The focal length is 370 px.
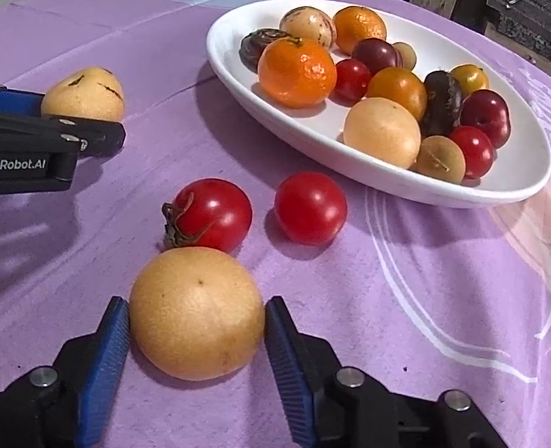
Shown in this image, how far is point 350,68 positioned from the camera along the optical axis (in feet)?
0.716

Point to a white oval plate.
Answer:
(495, 186)

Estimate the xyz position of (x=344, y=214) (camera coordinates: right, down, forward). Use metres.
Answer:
(0.029, -0.004, 0.154)

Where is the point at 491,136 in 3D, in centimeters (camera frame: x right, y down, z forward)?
(14.4, -5.4, 20.8)

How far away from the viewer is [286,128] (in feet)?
0.534

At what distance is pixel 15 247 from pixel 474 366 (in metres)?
0.210

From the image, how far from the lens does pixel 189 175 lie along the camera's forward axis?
18.1 cm

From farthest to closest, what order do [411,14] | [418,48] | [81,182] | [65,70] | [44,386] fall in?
[411,14]
[418,48]
[65,70]
[81,182]
[44,386]

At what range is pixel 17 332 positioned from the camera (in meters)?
0.112

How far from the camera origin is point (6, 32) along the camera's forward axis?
0.285 meters

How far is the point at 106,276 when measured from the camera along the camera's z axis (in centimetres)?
13.6

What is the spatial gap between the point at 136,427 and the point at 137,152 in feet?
0.454

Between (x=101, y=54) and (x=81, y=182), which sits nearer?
(x=81, y=182)

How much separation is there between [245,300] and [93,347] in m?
0.047

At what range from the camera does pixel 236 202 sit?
138 millimetres

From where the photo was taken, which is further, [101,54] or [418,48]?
[418,48]

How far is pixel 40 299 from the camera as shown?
0.123 m

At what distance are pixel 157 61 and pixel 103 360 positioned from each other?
0.240 m
